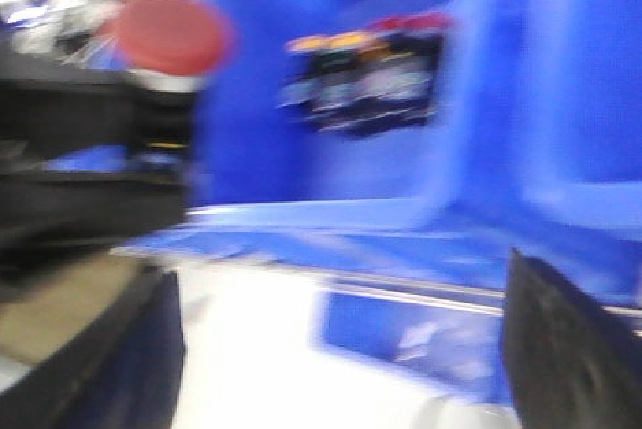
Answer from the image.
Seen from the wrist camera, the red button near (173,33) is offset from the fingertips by 5.1 cm left.
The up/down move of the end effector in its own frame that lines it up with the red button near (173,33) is 2.6 cm up.
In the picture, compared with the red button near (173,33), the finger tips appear lower.
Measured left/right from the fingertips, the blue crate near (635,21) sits 12.7 cm right.
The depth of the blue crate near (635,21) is 29.2 cm.
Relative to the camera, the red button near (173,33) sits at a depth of 20.5 cm.
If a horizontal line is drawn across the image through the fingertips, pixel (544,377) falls below it.
